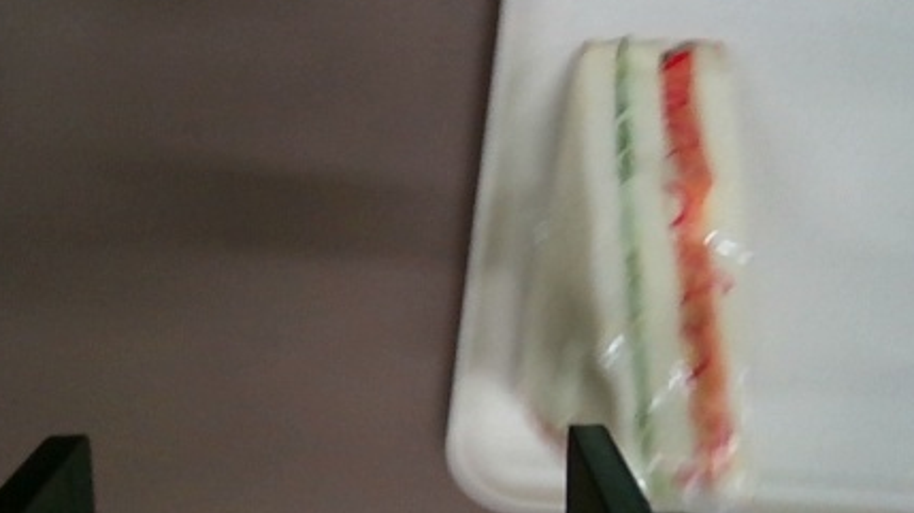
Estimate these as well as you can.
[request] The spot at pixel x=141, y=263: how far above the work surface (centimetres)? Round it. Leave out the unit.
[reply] 0
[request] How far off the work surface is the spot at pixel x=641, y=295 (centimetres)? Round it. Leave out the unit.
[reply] 10
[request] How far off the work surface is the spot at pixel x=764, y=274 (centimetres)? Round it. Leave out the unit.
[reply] 0
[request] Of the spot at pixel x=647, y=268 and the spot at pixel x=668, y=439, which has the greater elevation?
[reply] spot at pixel x=668, y=439
